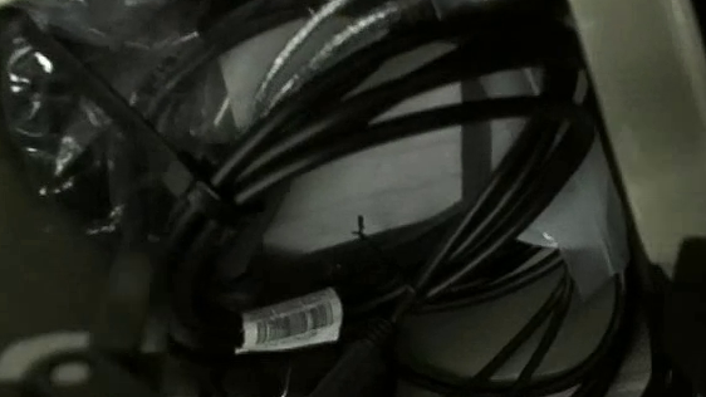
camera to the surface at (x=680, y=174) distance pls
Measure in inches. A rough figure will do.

~7 in

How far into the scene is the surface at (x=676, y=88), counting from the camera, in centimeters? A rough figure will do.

~17 cm

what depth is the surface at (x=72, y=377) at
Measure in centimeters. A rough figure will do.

~11 cm

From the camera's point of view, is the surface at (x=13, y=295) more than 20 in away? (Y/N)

N

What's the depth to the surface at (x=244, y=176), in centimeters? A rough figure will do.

~24 cm

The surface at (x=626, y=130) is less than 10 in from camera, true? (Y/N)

Y

